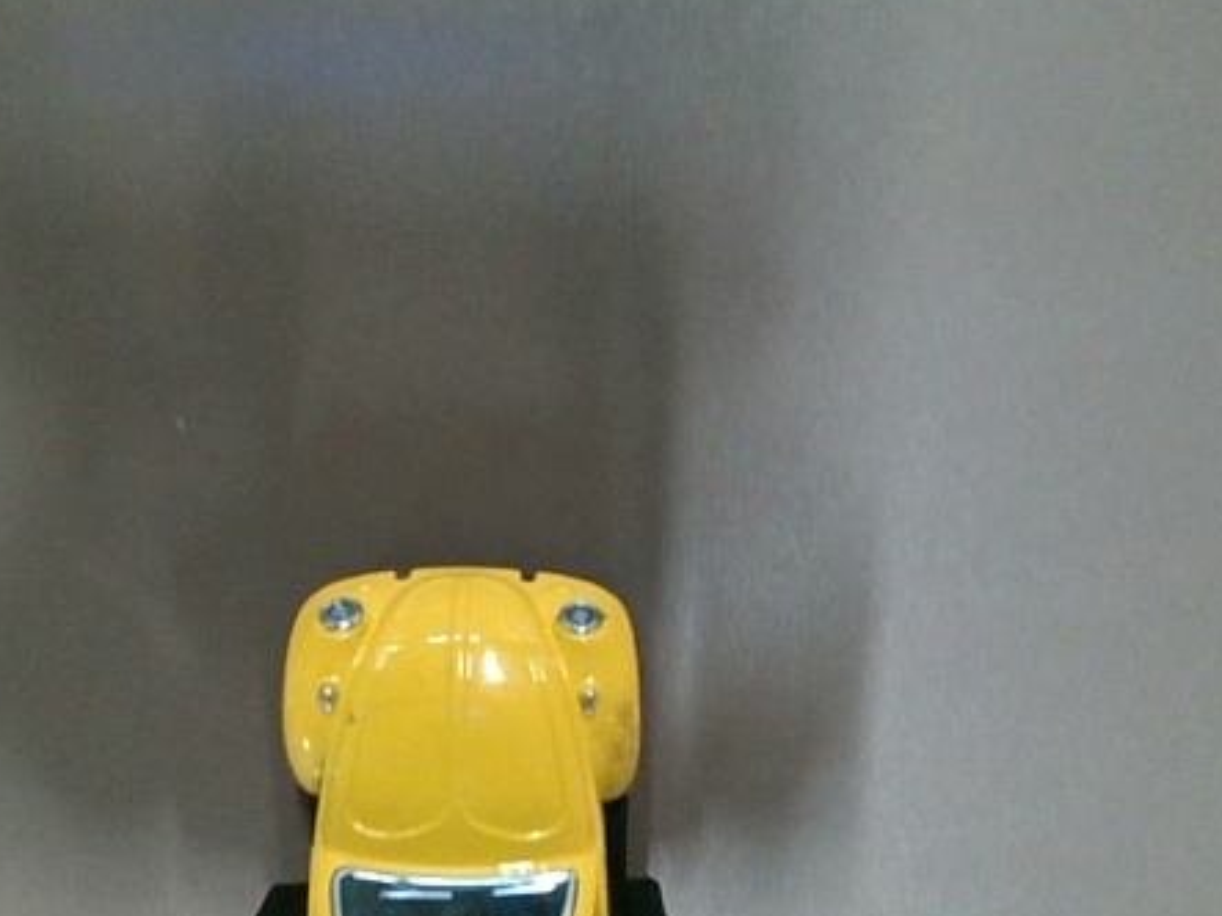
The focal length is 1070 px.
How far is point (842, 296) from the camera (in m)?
0.142
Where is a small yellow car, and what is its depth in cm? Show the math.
Position in the image: (464, 696)
Endpoints: (310, 884), (608, 884)
Size in the image = 608 - 310 = 298 px
Physical size ≈ 3.4 cm
Distance = focal length × physical size / size in the image = 1070 × 3.4 / 298 = 12.2 cm
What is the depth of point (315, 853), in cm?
12.4
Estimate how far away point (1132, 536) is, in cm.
14.7
